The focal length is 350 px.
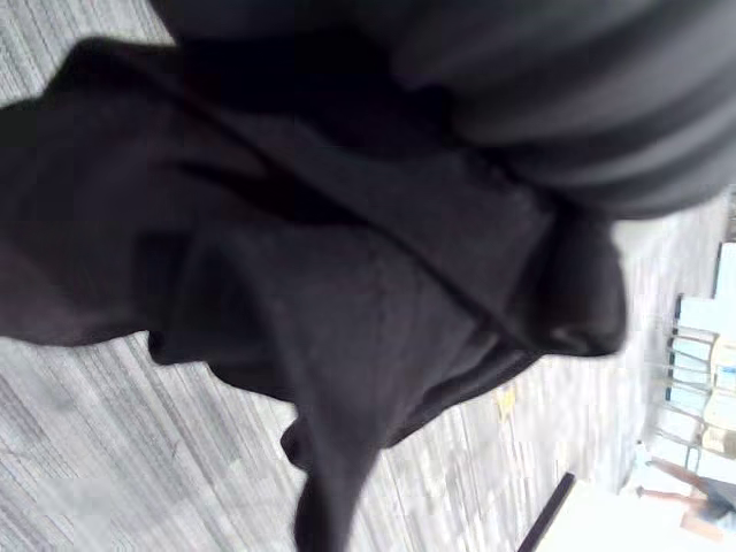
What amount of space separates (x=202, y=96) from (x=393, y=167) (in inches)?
1.35

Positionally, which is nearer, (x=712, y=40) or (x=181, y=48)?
(x=712, y=40)

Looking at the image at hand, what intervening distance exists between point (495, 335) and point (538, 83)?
4.4 centimetres

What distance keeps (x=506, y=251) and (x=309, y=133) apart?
0.04m

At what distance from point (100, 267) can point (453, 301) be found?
0.199ft

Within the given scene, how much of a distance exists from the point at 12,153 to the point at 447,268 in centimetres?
7.3

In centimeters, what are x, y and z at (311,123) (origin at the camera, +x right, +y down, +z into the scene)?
(-1.1, -2.8, 6.0)

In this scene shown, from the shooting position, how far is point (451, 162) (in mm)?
62

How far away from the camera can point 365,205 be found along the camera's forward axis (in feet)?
0.20

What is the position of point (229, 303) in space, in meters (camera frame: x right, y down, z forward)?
(-0.024, 0.003, 0.056)

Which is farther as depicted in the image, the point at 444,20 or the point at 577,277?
the point at 577,277

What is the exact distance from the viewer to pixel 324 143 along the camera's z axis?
2.38 inches

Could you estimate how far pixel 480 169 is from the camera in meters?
0.06

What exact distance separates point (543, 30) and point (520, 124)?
12mm

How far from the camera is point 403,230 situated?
61 mm

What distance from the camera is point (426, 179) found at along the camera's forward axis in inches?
2.43

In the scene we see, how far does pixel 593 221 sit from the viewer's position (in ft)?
0.21

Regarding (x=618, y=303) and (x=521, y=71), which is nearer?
(x=521, y=71)

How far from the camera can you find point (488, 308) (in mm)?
64

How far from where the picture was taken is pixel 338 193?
6.1 centimetres

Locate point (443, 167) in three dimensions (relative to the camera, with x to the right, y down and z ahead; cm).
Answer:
(1.2, -2.1, 6.2)
